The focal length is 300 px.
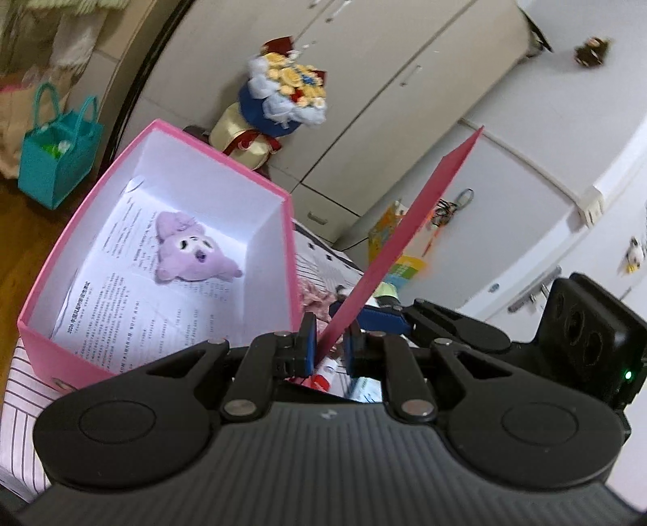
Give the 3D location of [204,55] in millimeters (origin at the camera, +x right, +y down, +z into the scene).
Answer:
(-386, -610, 750)

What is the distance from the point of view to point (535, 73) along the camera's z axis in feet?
2.846

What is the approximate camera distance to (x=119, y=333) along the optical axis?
224 mm

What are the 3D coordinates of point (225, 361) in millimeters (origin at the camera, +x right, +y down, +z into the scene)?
(-32, 35, 87)

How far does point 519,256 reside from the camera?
0.712 metres

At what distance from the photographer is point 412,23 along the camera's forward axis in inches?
31.03

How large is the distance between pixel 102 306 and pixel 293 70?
698mm

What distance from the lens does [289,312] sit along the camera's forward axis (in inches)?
10.75

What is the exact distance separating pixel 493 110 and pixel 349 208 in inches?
30.28

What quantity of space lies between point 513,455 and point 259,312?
0.995 feet

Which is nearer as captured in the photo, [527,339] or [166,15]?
[166,15]

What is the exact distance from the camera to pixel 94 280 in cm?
23.2

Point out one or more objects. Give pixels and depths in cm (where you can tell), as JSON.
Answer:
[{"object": "pink box", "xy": [279, 227], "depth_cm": 36.9}, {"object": "purple plush toy", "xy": [192, 255], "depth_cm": 30.6}, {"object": "red card", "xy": [409, 239]}]

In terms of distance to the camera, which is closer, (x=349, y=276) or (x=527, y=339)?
(x=349, y=276)

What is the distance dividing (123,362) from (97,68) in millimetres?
1151

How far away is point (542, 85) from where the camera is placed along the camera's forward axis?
824mm

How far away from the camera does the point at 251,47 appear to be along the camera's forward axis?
0.773 metres

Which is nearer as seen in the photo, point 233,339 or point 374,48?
point 233,339
